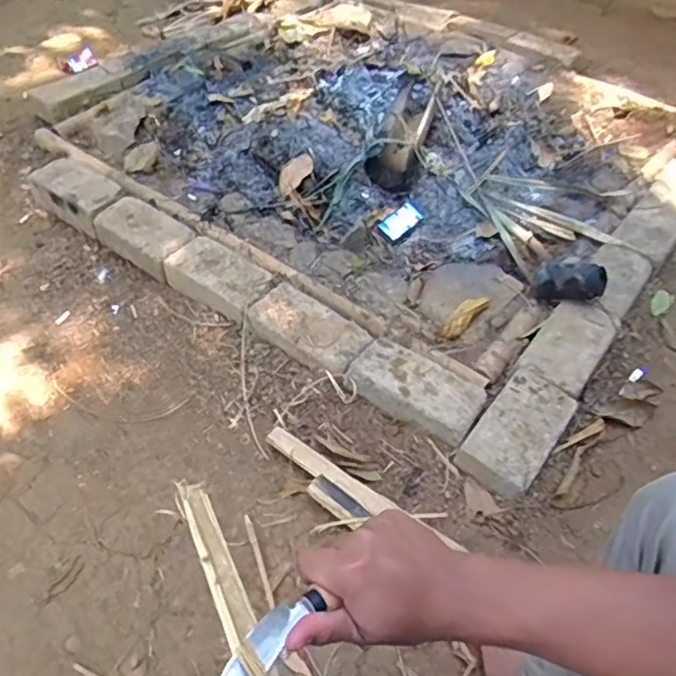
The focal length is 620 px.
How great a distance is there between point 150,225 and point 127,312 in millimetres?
188

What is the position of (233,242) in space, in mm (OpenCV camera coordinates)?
(-212, -192, 1246)

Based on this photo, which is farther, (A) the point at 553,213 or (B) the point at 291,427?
(A) the point at 553,213

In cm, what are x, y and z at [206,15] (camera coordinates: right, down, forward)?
(-45.5, -111.3, 211.2)

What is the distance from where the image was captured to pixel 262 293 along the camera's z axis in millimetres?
1126

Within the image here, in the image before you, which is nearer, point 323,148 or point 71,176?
point 71,176

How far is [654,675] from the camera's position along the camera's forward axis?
374mm

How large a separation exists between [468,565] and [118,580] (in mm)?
591

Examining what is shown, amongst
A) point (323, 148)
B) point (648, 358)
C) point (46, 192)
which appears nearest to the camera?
point (648, 358)

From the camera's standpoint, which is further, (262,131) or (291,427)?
(262,131)

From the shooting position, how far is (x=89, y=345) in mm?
1126

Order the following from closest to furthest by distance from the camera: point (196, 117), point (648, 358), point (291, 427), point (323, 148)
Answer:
1. point (291, 427)
2. point (648, 358)
3. point (323, 148)
4. point (196, 117)

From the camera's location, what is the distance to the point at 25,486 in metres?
0.94

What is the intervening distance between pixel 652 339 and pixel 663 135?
0.74 m

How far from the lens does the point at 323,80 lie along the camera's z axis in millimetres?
1710

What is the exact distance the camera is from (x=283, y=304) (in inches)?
43.40

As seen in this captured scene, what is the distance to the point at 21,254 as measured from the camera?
1290 mm

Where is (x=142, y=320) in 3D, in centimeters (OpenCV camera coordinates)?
(-37.0, -3.4, 116.3)

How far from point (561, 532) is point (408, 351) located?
35.0 centimetres

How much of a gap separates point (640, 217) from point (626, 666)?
1.18 metres

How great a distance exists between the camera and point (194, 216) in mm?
1287

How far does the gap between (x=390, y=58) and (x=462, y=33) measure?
0.25 m

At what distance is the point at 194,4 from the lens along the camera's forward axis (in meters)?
2.22
